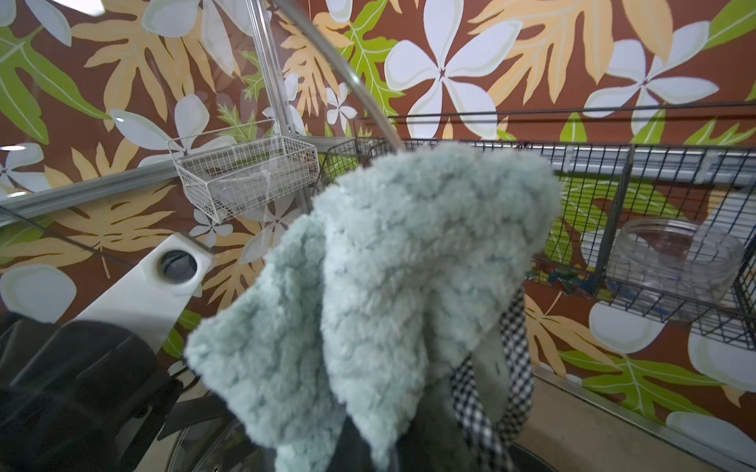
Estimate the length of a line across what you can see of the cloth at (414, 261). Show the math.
Actual size ≈ 9.6 cm
Endpoints: (252, 439), (517, 151)
Size in the image = √((517 - 252)² + (439 - 151)²) = 391 px
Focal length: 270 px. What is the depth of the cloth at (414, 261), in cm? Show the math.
Distance from the camera = focal length · actual size / size in the image = 270 · 9.6 / 391 = 6.6 cm
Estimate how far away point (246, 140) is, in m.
0.68
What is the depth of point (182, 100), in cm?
56.7
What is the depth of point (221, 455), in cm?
5.9
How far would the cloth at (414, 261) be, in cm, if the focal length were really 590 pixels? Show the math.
Distance from the camera = focal length · actual size / size in the image = 590 · 9.6 / 391 = 14.5 cm
